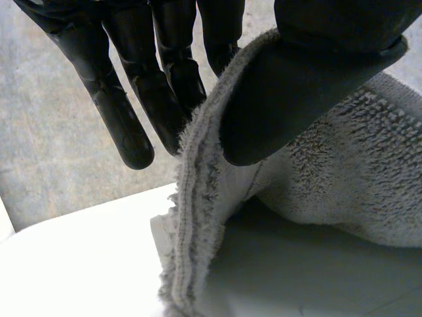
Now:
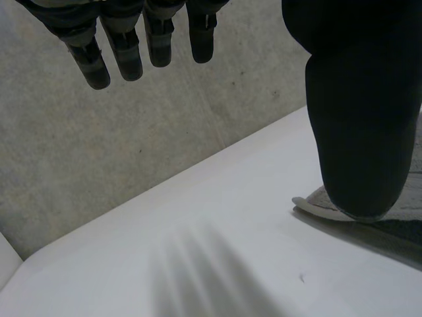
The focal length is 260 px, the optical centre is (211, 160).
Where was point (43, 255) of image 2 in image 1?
[35, 231]
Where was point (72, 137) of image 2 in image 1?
[92, 120]
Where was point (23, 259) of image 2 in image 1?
[15, 231]
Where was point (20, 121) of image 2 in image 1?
[46, 95]
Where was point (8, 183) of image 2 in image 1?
[20, 153]
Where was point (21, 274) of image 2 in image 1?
[10, 244]
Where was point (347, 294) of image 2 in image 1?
out of view
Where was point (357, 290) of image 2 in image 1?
out of view
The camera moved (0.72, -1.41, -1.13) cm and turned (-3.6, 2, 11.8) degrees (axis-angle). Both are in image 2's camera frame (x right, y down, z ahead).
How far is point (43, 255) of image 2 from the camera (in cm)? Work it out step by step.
Match in image 1: (35, 231)
Lens distortion: small
With the camera's turn undone = (35, 231) rotated by (3.6, -2, -11.8) degrees = (42, 251)
Shift in y = 251 - 255 = -4 px, too small to triangulate
Estimated depth ~ 55.5 cm
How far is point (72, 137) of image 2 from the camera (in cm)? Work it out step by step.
Match in image 1: (92, 120)
Lens distortion: small
With the camera's turn undone = (92, 120) rotated by (3.6, -2, -11.8) degrees = (72, 129)
Shift in y = 129 - 137 = -8 px, too small to triangulate
Estimated depth ~ 60.7 cm
